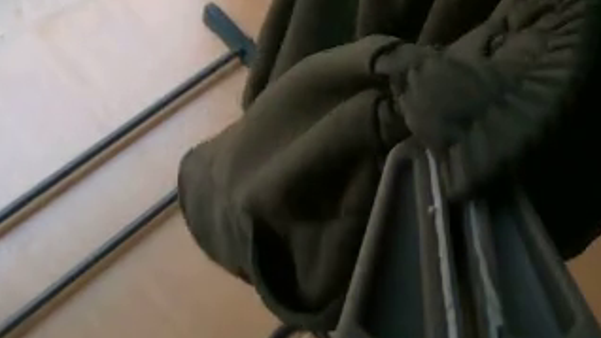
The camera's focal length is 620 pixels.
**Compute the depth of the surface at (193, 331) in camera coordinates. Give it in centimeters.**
roughly 114.5cm

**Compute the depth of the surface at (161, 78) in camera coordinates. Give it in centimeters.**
roughly 133.2cm

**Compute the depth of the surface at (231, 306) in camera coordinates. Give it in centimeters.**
roughly 116.6cm

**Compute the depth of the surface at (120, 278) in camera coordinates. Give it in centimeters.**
roughly 117.5cm

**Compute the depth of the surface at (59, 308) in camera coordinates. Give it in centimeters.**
roughly 114.8cm

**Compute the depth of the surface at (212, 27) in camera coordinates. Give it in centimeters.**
roughly 138.1cm

